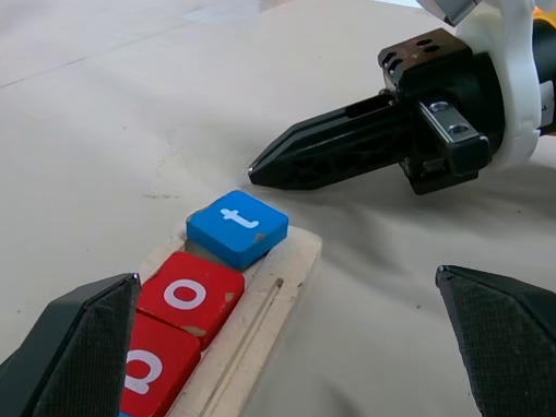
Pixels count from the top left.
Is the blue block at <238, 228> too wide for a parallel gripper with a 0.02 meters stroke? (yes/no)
yes
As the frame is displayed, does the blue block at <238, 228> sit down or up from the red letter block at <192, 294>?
up
